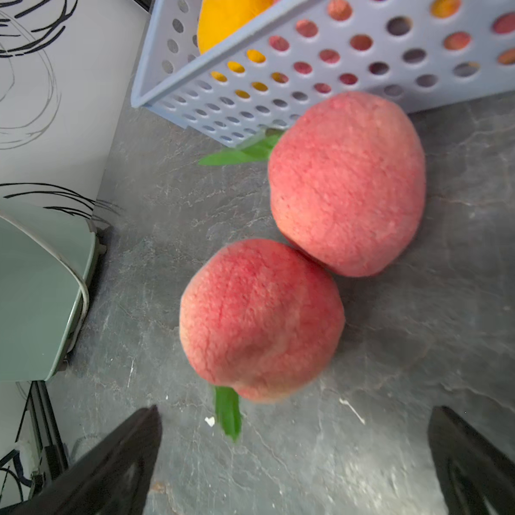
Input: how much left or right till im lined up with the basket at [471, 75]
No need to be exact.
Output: 7 centimeters right.
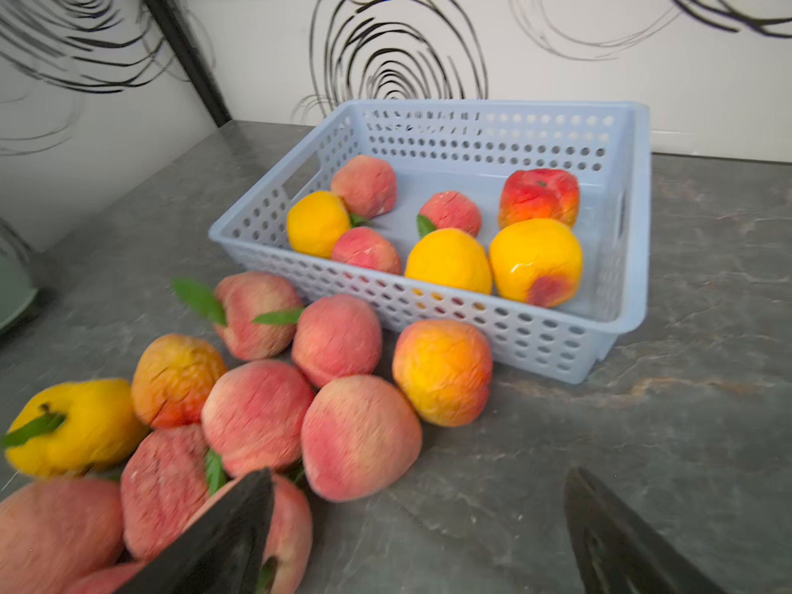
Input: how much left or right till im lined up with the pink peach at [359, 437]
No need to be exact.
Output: 3 centimeters left.
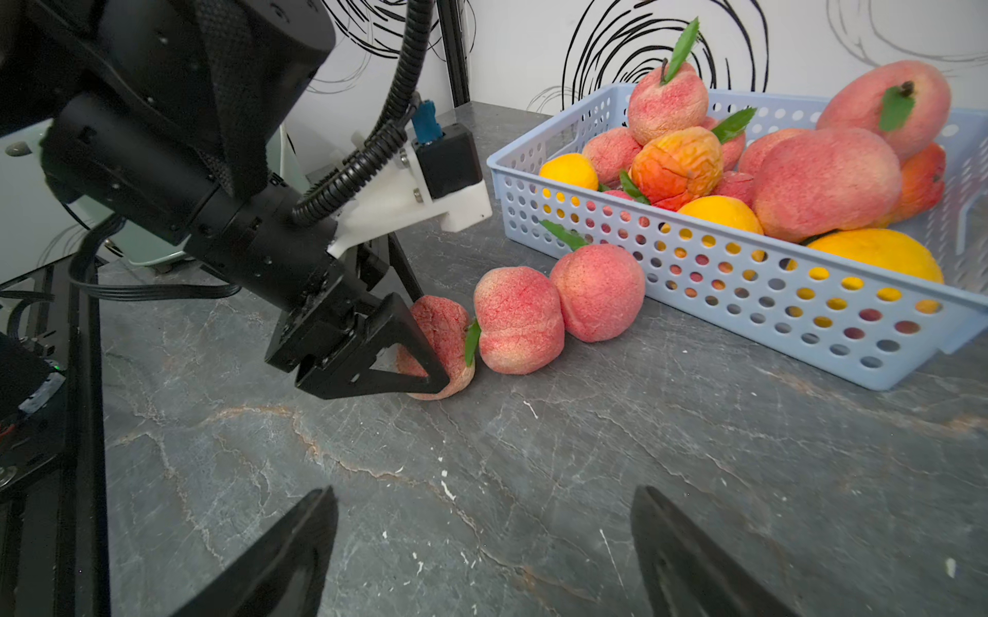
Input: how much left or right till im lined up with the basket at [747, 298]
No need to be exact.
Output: 18 centimeters right.
